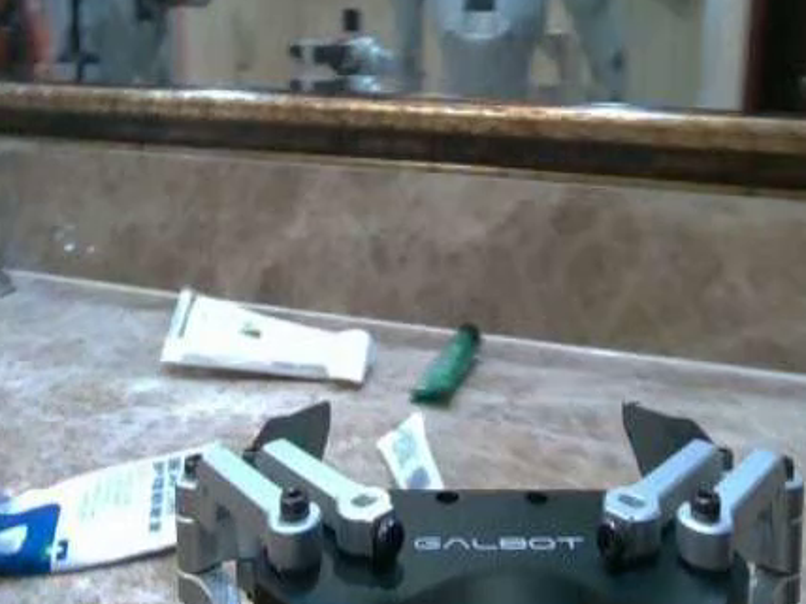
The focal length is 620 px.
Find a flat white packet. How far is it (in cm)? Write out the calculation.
Position in the image: (268, 337)
Edge pixels: (169, 326), (365, 371)
Size in pixels = √((365 - 169)² + (371 - 326)²) = 201 px
Real size ≈ 17.7 cm
Distance from the camera = focal length · real size / size in pixels = 620 · 17.7 / 201 = 54.6 cm
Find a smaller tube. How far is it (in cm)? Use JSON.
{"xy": [409, 458], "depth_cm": 39.2}
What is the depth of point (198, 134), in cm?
67.2
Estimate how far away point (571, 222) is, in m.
0.594
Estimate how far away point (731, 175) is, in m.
0.555
